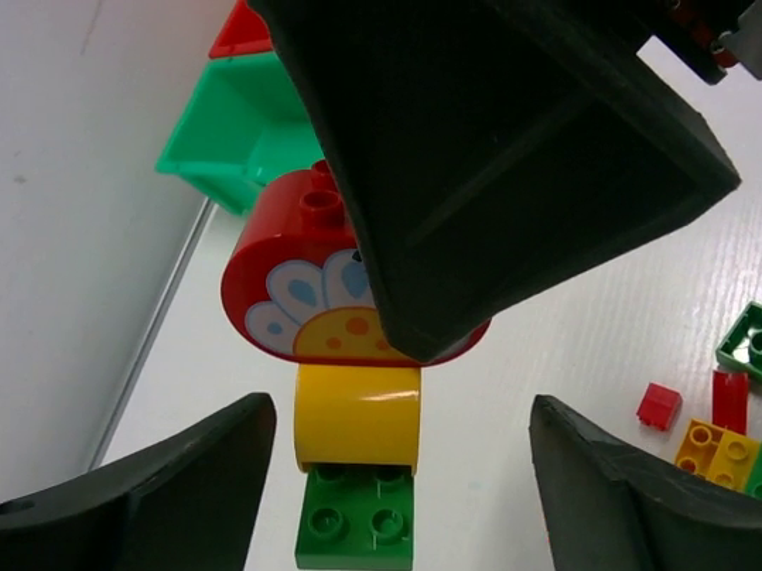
Suppose the red lego at (660, 406) and the green square lego at (355, 526) were shifted, keeping their distances from the camera, so it looked straight through both. Which would be at the back, the red lego at (660, 406) or the green square lego at (355, 526)?
1. the red lego 2. the green square lego
1
Knock the red lego at (660, 406) into the green square lego at (355, 526): which way does the green square lego at (355, 526) go on camera, left or right?
1. right 2. left
2
If the camera's view of one object were obstructed by the other after lining them up, which would be getting obstructed, the red lego at (660, 406) or the green square lego at (355, 526)?
1. the red lego 2. the green square lego
1
Suppose the image is rotated so its right edge becomes the top edge. Would the red lego at (660, 406) be below or above the green square lego at (355, 526)?
1. below 2. above
2
Suppose the photo is turned upside down. Does the green square lego at (355, 526) end up nearer the bottom than the red lego at (660, 406)?
1. yes 2. no
2
